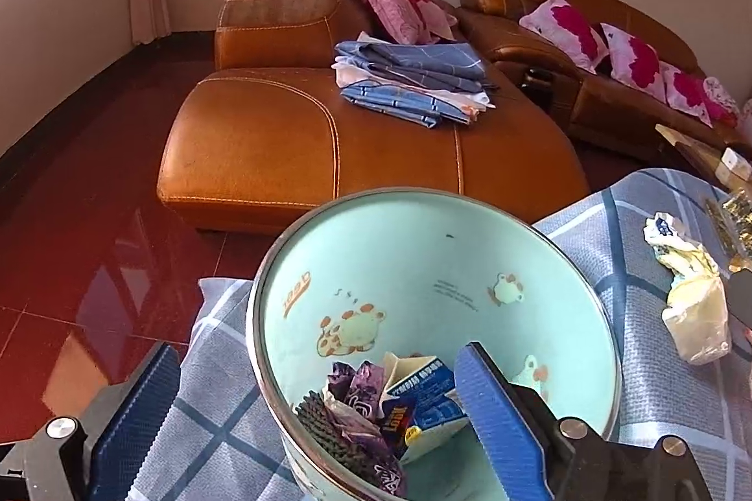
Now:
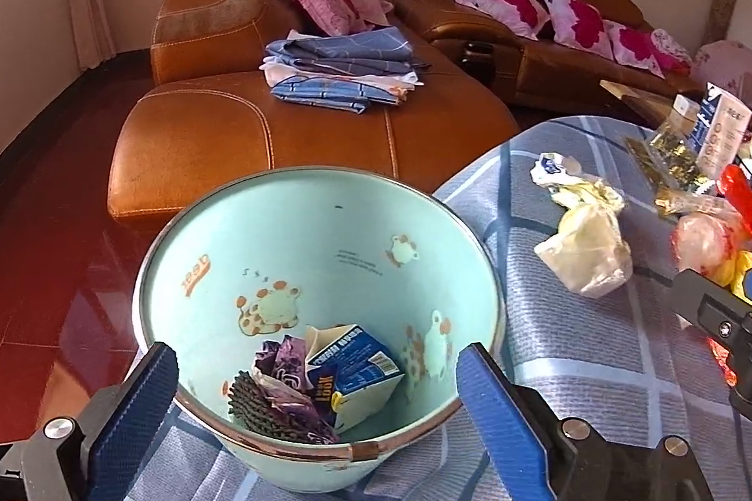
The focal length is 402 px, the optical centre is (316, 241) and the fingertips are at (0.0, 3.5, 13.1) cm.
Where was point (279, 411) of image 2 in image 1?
[348, 440]
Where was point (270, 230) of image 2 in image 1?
[373, 252]
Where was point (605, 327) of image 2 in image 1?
[700, 393]
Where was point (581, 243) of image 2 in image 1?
[701, 315]
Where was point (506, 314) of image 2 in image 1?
[622, 375]
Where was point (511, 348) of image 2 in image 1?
[624, 408]
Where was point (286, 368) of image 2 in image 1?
[360, 395]
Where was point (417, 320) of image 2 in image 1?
[509, 362]
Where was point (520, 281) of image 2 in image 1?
[637, 343]
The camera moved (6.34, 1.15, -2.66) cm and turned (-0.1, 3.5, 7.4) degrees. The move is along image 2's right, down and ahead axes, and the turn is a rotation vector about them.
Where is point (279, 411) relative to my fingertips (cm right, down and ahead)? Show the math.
In image 1: (348, 440)
Lens distortion: too large to triangulate
Depth by eye: about 32.9 cm
Right of the camera: about -3.2 cm
Down from the camera: about 15.0 cm
Offset = (right, down, depth) - fingertips = (-3.2, 15.0, 32.9) - (0.0, 3.5, 13.1) = (-3.2, 11.5, 19.8) cm
Between the fingers? no
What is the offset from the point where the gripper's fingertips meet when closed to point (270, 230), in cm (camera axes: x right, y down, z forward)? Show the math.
In image 1: (373, 252)
Lens distortion: small
Corrected for the turn = (373, 252) rotated by (0.1, -3.5, -7.4) degrees = (349, 245)
Disparity in x = 349 - 270 = 79 px
Pixels from centre = 349 - 316 = 33 px
Depth = (focal length * move right - pixels from centre * move ahead) / disparity = (402 * 6.34 - 33 * (-2.66)) / 79 = (2548.68 - (-87.78)) / 79 = 2636.46 / 79 = 33.4 cm
Right of the camera = (x - centre x) * depth / focal length = (270 - 316) * 33.4 / 402 = -3.8 cm
Down from the camera = (y - centre y) * depth / focal length = (230 - 241) * 33.4 / 402 = -0.9 cm
Offset = (right, down, depth) - fingertips = (-3.8, -0.9, 33.4) - (0.0, 3.5, 13.1) = (-3.8, -4.4, 20.3) cm
Between the fingers? no
